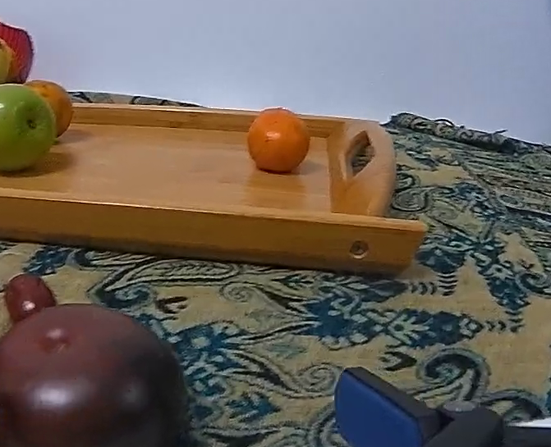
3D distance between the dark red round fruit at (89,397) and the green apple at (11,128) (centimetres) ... 25.6
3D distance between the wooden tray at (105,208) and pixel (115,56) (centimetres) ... 58.6
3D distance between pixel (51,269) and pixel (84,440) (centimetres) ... 14.3
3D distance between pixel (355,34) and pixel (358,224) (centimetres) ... 55.6
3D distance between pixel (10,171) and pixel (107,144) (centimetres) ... 10.2
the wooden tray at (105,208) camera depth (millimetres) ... 286
